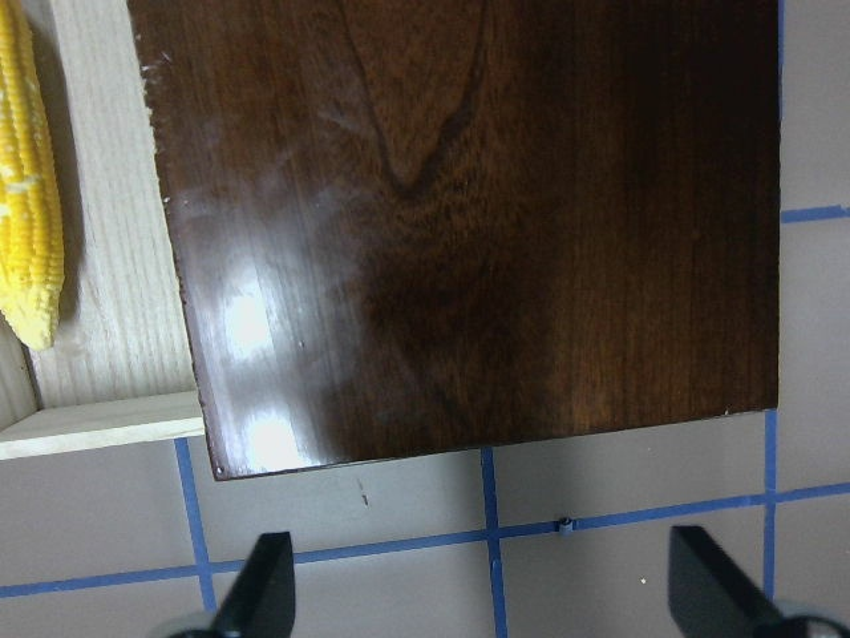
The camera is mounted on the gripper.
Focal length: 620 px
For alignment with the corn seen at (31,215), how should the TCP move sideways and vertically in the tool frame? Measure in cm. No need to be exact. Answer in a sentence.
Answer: The end effector points straight at the corn seen at (31,215) after shifting 26 centimetres to the left and 10 centimetres up.
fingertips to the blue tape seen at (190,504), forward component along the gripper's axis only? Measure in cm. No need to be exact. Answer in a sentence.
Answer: For the fingertips to be even with the blue tape seen at (190,504), the arm must advance 32 centimetres.
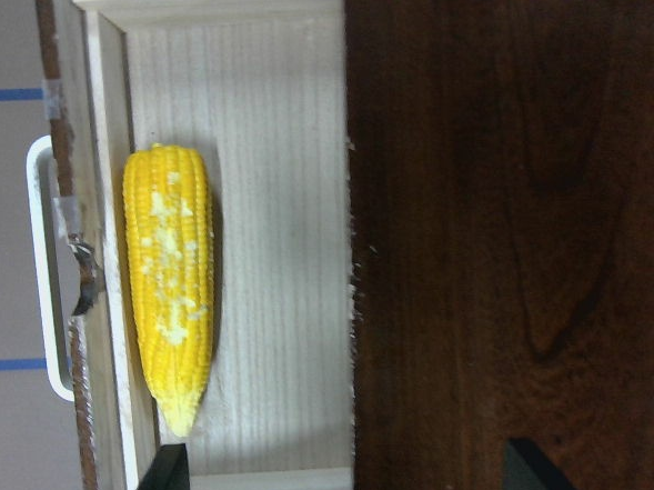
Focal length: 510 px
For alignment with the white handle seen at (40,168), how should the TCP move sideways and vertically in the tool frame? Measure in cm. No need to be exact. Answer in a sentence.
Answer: The end effector points straight at the white handle seen at (40,168) after shifting 17 centimetres to the left and 10 centimetres up.
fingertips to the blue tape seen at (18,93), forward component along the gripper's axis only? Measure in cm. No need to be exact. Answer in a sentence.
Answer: For the fingertips to be even with the blue tape seen at (18,93), the arm must advance 31 centimetres.
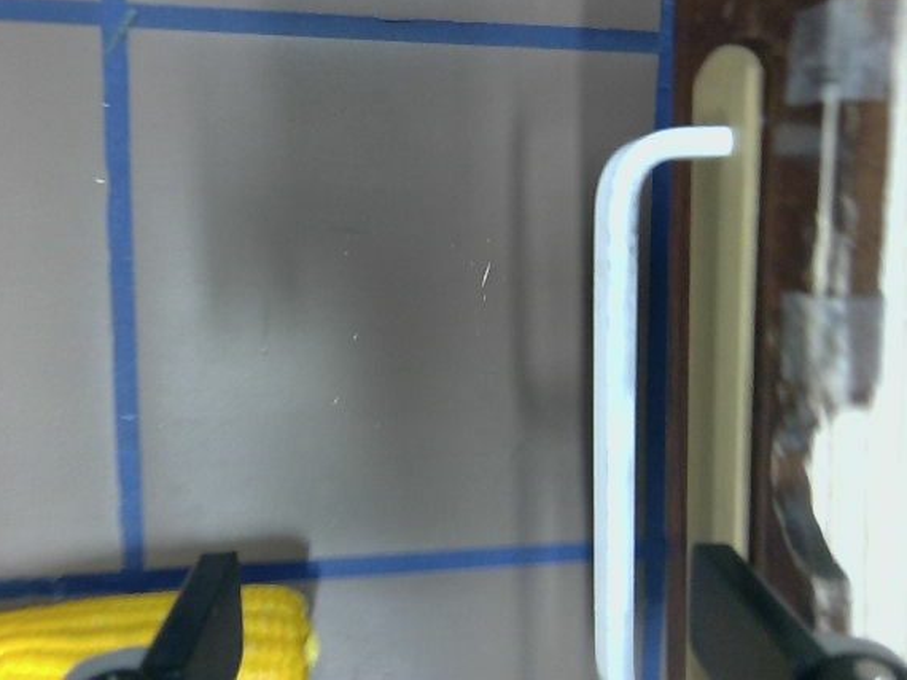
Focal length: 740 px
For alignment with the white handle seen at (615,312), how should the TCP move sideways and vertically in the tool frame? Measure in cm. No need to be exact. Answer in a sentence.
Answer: The end effector points straight at the white handle seen at (615,312) after shifting 4 centimetres to the right and 5 centimetres up.
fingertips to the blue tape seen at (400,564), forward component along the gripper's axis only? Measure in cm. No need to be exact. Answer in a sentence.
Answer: For the fingertips to be even with the blue tape seen at (400,564), the arm must advance 17 centimetres.
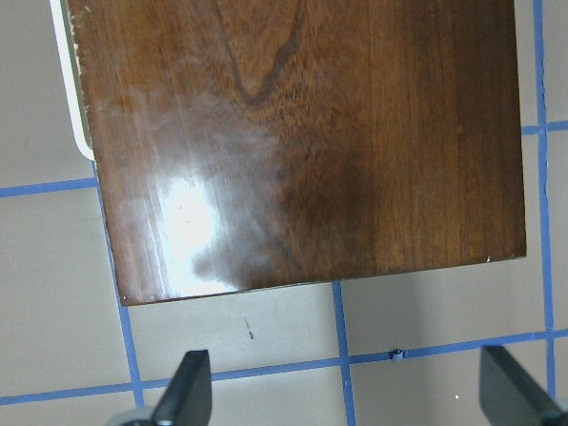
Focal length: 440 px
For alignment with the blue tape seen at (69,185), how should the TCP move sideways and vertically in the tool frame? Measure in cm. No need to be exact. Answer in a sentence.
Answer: The end effector points straight at the blue tape seen at (69,185) after shifting 27 centimetres to the left and 4 centimetres up.
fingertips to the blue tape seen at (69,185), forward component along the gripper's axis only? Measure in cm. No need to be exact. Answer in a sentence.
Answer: For the fingertips to be even with the blue tape seen at (69,185), the arm must advance 32 centimetres.
